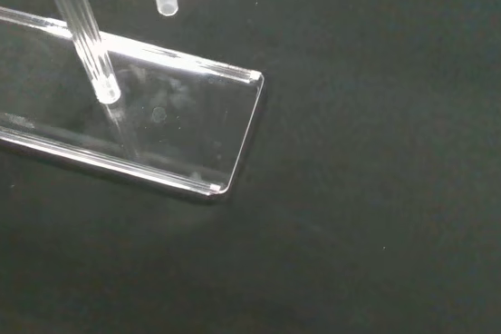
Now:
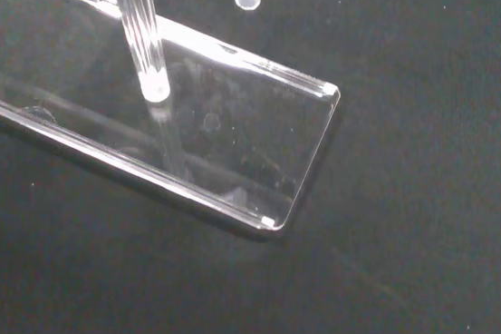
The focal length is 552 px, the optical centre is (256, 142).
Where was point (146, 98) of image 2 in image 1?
[100, 101]
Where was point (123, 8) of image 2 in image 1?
[72, 29]
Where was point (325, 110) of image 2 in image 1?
[253, 92]
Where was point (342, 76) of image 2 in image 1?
[265, 64]
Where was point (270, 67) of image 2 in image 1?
[204, 64]
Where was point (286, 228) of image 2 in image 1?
[230, 190]
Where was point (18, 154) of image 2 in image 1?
out of view
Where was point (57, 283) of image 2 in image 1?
[45, 261]
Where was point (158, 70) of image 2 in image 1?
[107, 76]
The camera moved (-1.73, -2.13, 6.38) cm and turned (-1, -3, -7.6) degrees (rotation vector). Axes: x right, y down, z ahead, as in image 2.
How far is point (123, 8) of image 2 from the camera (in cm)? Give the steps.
In image 1: (72, 29)
Lens distortion: small
With the camera's turn undone = (72, 29) rotated by (1, 3, 7.6) degrees = (120, 0)
Disparity in y = 0 - 8 = -8 px, too small to triangulate
Depth ≈ 25.5 cm
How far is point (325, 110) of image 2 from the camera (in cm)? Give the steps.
In image 1: (253, 92)
Lens distortion: small
With the camera's turn undone = (253, 92) rotated by (1, 3, 7.6) degrees = (289, 84)
Disparity in x = 289 - 325 = -36 px
Pixels from centre = 289 - 256 = 33 px
Depth = (focal length * move right - pixels from centre * move ahead) / disparity = (552 * (-1.73) - 33 * 6.38) / (-36) = (-954.96 - 210.54) / (-36) = -1165.5 / (-36) = 32.4 cm
